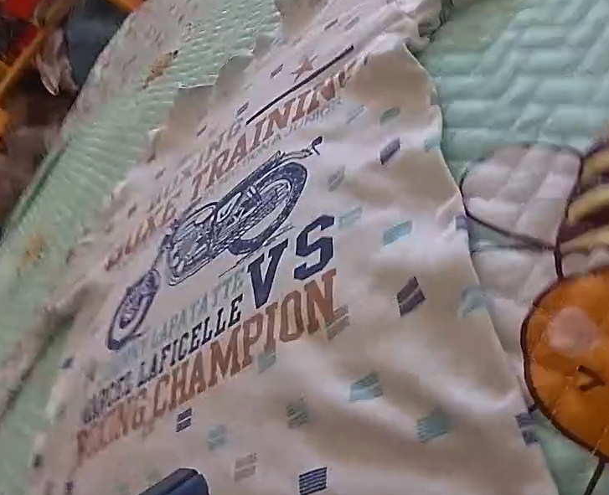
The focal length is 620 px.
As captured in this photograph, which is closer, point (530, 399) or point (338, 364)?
point (530, 399)

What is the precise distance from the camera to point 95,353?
413 mm

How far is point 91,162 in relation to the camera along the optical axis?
840 mm

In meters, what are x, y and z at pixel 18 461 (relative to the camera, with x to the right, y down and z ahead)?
(-0.243, 0.165, 0.458)

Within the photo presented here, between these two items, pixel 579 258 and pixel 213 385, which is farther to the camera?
pixel 213 385

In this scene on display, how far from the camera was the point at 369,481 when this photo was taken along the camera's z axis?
185mm

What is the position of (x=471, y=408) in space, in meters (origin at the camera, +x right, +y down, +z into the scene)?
(0.047, 0.046, 0.170)

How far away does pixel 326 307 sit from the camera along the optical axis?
9.57 inches

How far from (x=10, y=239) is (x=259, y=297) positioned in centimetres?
94.2

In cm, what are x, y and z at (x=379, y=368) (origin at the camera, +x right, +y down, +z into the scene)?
(2.5, 4.0, 20.7)

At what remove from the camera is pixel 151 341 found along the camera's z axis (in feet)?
1.161

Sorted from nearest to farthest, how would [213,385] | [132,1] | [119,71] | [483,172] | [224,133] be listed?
[483,172] < [213,385] < [224,133] < [119,71] < [132,1]

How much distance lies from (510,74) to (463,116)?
0.027 metres

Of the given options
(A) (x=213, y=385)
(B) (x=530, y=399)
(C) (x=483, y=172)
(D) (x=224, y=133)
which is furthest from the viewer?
(D) (x=224, y=133)

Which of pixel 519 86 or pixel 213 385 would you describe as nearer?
pixel 519 86

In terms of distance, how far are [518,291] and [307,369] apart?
0.090 metres

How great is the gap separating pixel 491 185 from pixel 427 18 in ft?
0.472

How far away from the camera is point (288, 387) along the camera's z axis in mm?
238

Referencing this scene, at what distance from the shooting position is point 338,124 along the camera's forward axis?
330mm

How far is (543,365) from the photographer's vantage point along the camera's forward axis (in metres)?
0.161

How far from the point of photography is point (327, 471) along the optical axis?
0.200 m

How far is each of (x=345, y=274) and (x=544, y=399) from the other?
10.6 cm

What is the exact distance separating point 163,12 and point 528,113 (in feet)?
4.027
